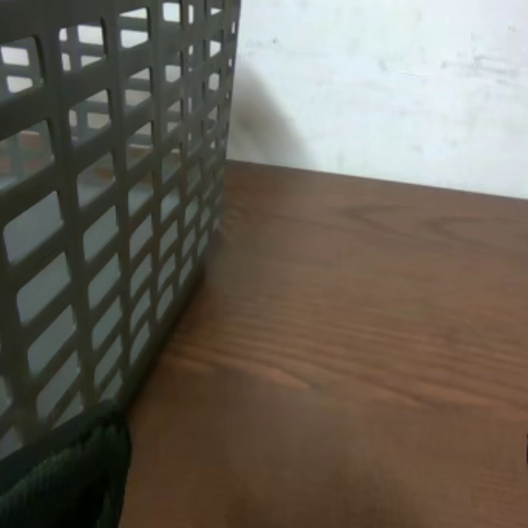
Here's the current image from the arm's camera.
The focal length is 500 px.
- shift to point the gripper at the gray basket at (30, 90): Left: 81 millimetres, up: 52 millimetres
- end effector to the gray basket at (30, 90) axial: 71 millimetres
